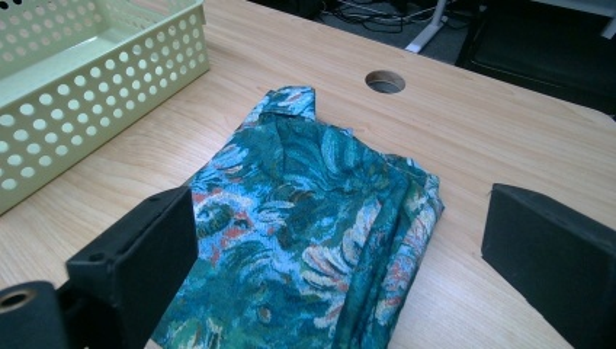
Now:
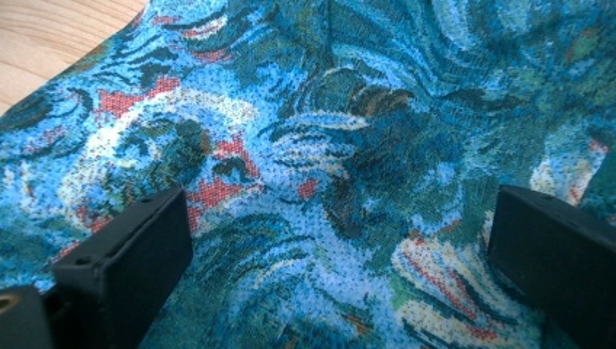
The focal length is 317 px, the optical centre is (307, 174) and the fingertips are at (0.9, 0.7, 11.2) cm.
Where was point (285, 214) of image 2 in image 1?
[262, 240]
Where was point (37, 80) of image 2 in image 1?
[153, 188]
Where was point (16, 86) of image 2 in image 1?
[146, 192]
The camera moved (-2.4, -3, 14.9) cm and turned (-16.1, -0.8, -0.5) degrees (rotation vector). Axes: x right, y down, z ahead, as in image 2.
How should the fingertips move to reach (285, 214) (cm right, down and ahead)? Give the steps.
Match in image 1: (262, 240)
Lens distortion: small
Corrected for the turn = (262, 240) rotated by (16.1, 0.8, 0.5) degrees = (267, 150)
Shift in y = 150 − 214 = -64 px
Pixels from centre = 150 − 174 = -24 px
Depth = (focal length × move down − pixels from centre × move ahead) / shift = (317 × (-3) − (-24) × 14.9) / (-64) = (-951 − (-357.6)) / (-64) = -593.4 / (-64) = 9.3 cm
Right of the camera = (x − centre x) × depth / focal length = (285 − 307) × 9.3 / 317 = -0.6 cm
Down from the camera = (y − centre y) × depth / focal length = (214 − 174) × 9.3 / 317 = 1.2 cm
From the fingertips = (right, down, depth) − fingertips = (-0.6, 1.2, 9.3) − (0.9, 0.7, 11.2) = (-1.5, 0.5, -1.9) cm
Would closing now pinch that exact spot? yes
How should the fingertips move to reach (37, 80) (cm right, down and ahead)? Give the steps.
Match in image 1: (153, 188)
Lens distortion: small
Corrected for the turn = (153, 188) rotated by (16.1, 0.8, 0.5) degrees = (154, 96)
Shift in x = 154 − 37 = 117 px
Pixels from centre = 154 − 307 = -153 px
Depth = (focal length × move right − pixels from centre × move ahead) / shift = (317 × (-2.4) − (-153) × 14.9) / 117 = (-760.8 − (-2279.7)) / 117 = 1518.9 / 117 = 13.0 cm
Right of the camera = (x − centre x) × depth / focal length = (37 − 307) × 13.0 / 317 = -11.1 cm
Down from the camera = (y − centre y) × depth / focal length = (80 − 174) × 13.0 / 317 = -3.9 cm
From the fingertips = (right, down, depth) − fingertips = (-11.1, -3.9, 13.0) − (0.9, 0.7, 11.2) = (-12.0, -4.6, 1.8) cm
Would closing now pinch that exact spot? no
